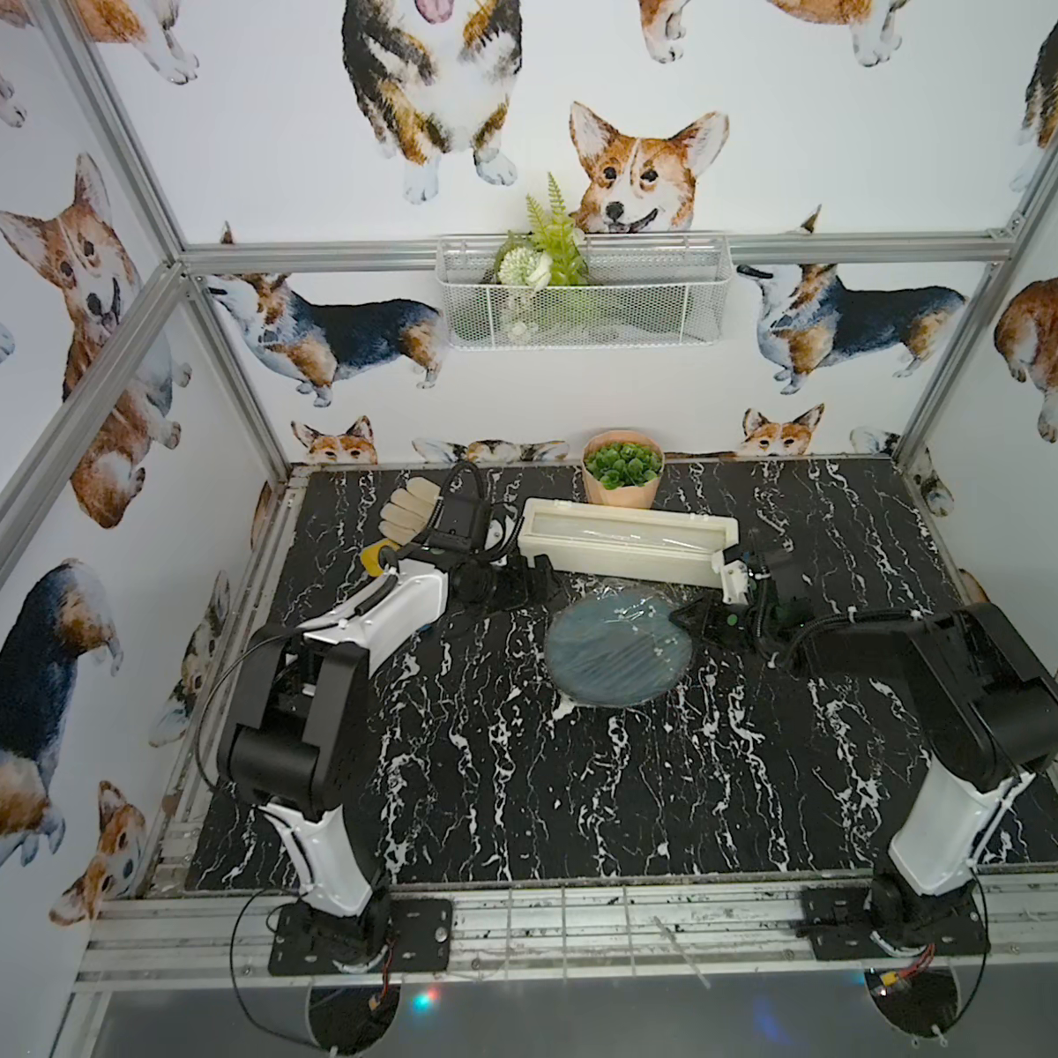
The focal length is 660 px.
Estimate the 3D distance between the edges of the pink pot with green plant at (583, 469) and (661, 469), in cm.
12.5
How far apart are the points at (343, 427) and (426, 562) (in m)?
0.619
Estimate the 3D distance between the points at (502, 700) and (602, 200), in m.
0.717
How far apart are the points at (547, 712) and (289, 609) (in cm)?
44.9
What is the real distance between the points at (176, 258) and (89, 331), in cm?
20.3
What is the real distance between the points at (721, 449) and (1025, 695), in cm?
80.7
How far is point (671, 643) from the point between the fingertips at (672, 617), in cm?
4.4
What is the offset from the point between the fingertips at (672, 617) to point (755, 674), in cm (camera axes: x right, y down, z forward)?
11.7, 8.0, -2.5
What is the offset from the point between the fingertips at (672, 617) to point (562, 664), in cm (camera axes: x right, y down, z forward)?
-16.4, 6.2, -3.7
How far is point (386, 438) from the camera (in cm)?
124.2
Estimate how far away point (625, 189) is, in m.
0.902
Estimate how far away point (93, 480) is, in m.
0.768
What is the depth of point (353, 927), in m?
0.632
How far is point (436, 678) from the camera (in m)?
0.963
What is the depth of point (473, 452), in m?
1.263
